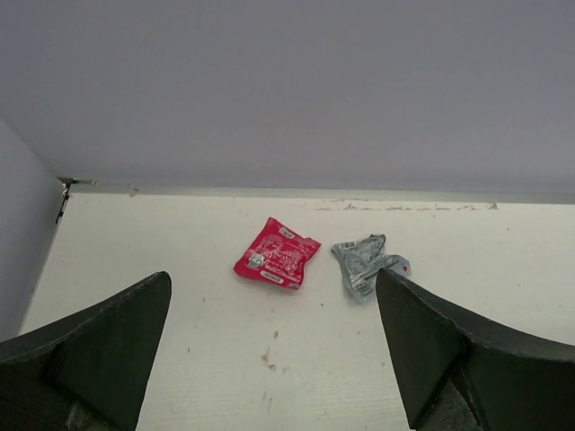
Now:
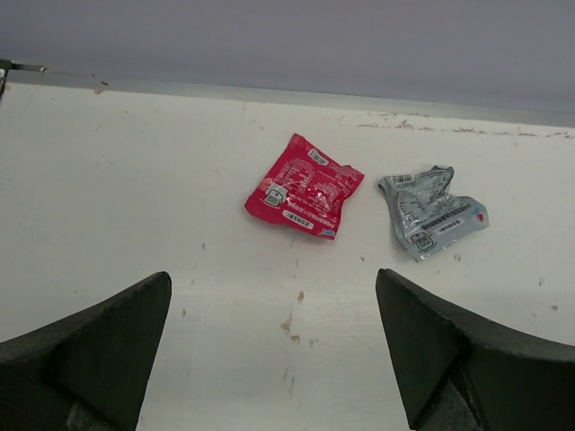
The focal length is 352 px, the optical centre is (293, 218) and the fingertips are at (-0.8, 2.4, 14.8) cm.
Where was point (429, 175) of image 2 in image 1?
[367, 241]
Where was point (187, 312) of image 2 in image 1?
[191, 349]
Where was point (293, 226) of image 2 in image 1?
[268, 281]
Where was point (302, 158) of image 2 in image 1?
[275, 234]
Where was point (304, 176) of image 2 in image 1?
[276, 246]
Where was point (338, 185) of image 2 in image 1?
[301, 251]
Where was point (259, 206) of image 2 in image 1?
[243, 269]
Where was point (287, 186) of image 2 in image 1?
[264, 254]
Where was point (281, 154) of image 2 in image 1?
[260, 232]
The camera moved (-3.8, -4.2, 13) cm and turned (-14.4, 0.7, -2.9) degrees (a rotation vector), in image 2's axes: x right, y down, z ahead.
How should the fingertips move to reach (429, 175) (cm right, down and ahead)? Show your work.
Same point in image 1: (367, 241)
Lens distortion: small
Without the rotation = (367, 241) rotated by (14.4, -0.7, 2.9) degrees = (365, 156)
Shift in x = 365 - 429 = -64 px
Pixels from centre = 365 - 293 = 72 px
Depth = (focal length * move right - pixels from centre * move ahead) / shift = (352 * (-3.8) - 72 * 13) / (-64) = (-1337.6 - 936) / (-64) = -2273.6 / (-64) = 35.5 cm
Right of the camera = (x - centre x) * depth / focal length = (429 - 293) * 35.5 / 352 = 13.7 cm
Down from the camera = (y - centre y) * depth / focal length = (175 - 218) * 35.5 / 352 = -4.3 cm
From the fingertips = (right, down, depth) - fingertips = (13.7, -4.3, 35.5) - (-0.8, 2.4, 14.8) = (14.5, -6.7, 20.7) cm
Between the fingers? no
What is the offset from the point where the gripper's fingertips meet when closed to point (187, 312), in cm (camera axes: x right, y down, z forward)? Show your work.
Same point in image 1: (191, 349)
Lens distortion: small
Without the rotation = (191, 349) rotated by (14.4, -0.7, 2.9) degrees = (188, 250)
Shift in y = 250 - 312 = -62 px
Pixels from centre = 250 - 218 = 32 px
Depth = (focal length * move down - pixels from centre * move ahead) / shift = (352 * (-4.2) - 32 * 13) / (-62) = (-1478.4 - 416) / (-62) = -1894.4 / (-62) = 30.6 cm
Right of the camera = (x - centre x) * depth / focal length = (187 - 293) * 30.6 / 352 = -9.2 cm
Down from the camera = (y - centre y) * depth / focal length = (312 - 218) * 30.6 / 352 = 8.2 cm
From the fingertips = (right, down, depth) - fingertips = (-9.2, 8.2, 30.6) - (-0.8, 2.4, 14.8) = (-8.4, 5.8, 15.8) cm
Between the fingers? no
